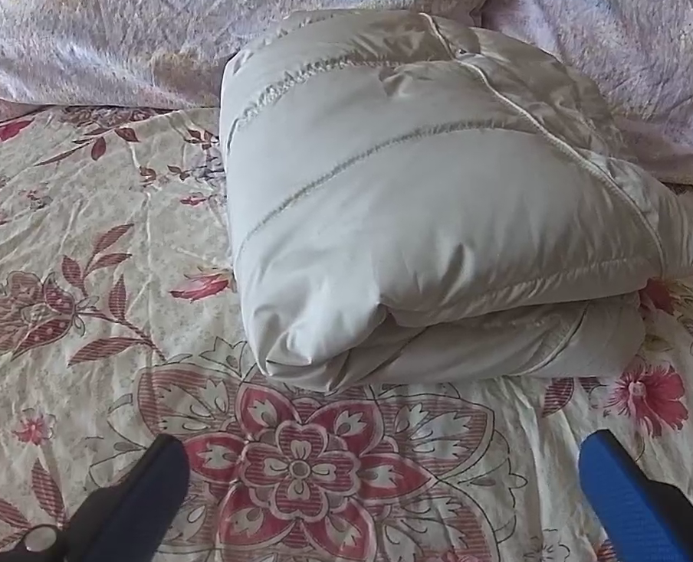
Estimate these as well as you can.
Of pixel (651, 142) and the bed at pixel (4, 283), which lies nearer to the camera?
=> the bed at pixel (4, 283)
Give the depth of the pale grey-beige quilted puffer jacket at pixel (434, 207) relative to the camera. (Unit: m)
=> about 0.194 metres
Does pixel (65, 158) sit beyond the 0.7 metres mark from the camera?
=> no
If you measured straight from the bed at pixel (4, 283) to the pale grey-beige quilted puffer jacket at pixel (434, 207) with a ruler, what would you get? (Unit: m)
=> about 0.286 metres
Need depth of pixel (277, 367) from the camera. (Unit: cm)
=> about 20.4 centimetres
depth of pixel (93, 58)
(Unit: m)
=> about 0.403 metres
